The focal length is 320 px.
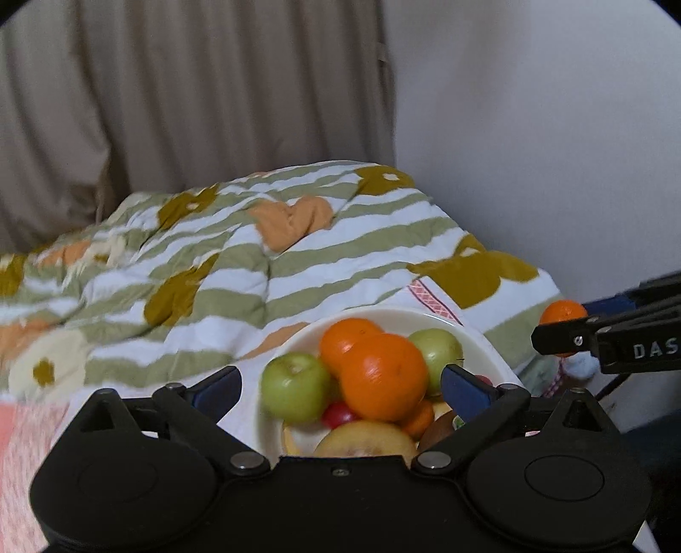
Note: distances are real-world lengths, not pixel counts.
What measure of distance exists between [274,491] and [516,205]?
33.95 inches

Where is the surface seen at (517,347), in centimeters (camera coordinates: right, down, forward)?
(26.7, 7.6, 42.5)

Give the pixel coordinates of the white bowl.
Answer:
[476,335]

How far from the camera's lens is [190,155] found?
1072 millimetres

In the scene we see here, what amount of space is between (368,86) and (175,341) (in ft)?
3.740

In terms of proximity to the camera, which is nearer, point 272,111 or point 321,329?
point 321,329

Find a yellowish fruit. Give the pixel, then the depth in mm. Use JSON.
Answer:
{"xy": [365, 443], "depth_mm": 161}

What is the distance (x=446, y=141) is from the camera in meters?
0.884

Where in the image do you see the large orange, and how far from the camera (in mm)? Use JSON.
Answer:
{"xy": [383, 376], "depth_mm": 184}

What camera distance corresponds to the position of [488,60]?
573 millimetres

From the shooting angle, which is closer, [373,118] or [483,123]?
[483,123]

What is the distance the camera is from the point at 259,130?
1.099m

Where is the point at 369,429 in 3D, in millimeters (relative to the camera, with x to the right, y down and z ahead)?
(16, 76, 171)

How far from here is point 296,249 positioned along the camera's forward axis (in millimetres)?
737

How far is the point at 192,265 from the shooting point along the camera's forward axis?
2.298 ft

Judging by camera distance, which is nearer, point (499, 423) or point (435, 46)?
point (499, 423)

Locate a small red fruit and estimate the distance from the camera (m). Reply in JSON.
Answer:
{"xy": [338, 415], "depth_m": 0.216}

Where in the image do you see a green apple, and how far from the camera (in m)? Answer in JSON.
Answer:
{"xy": [295, 387], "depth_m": 0.206}

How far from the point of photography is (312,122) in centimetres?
116.1

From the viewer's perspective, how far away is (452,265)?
0.520m

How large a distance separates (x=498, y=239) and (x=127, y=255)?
1.084 metres

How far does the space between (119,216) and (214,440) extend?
1.178 metres
